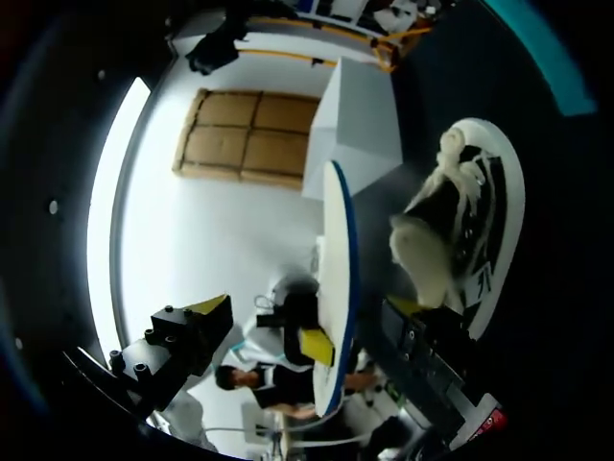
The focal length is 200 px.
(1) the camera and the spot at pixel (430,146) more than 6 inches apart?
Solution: Yes
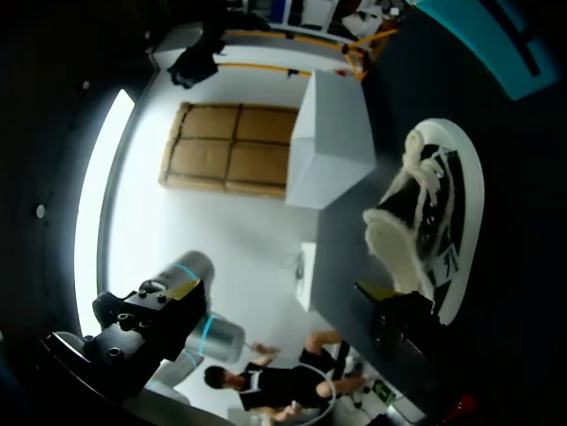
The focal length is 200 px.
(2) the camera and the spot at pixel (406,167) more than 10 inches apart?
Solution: No
